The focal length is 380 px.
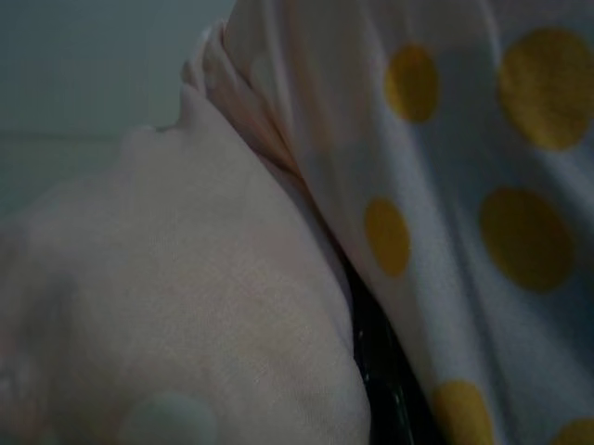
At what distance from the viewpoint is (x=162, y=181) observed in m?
0.079

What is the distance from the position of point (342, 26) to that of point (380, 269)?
0.045 m

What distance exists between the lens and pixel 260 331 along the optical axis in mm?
60

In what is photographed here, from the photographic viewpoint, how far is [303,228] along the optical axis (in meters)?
0.079

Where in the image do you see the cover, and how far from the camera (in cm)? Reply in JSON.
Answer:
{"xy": [307, 184], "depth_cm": 8.4}

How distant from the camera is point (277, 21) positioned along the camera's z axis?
0.081 meters

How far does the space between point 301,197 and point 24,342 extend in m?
0.059

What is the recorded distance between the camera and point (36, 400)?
64 millimetres

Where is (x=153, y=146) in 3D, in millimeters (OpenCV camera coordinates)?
(-34, -18, 89)

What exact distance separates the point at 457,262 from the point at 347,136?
0.030 m

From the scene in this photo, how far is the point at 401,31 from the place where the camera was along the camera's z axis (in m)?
0.063

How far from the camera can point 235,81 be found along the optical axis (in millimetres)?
95

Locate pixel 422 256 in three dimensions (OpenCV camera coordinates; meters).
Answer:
(0.020, 0.006, 0.062)

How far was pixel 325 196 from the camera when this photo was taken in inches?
3.11

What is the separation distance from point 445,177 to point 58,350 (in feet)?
0.227
